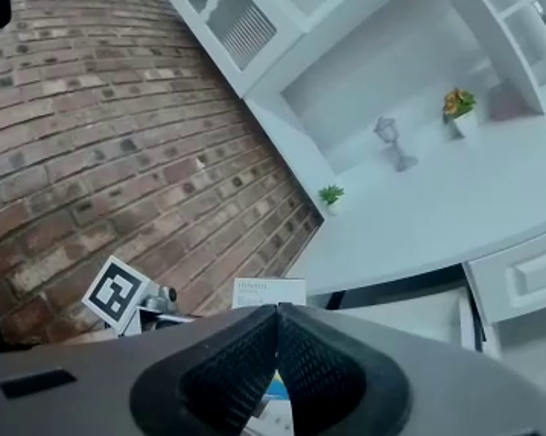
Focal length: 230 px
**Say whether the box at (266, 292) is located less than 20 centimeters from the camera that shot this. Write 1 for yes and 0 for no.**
0

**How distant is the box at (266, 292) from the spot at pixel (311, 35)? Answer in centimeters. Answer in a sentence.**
From the spot at pixel (311, 35) to the box at (266, 292) it is 66.4 centimeters.

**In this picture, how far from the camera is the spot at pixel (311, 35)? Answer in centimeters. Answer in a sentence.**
The camera sees the spot at pixel (311, 35) at a depth of 52.6 centimeters.

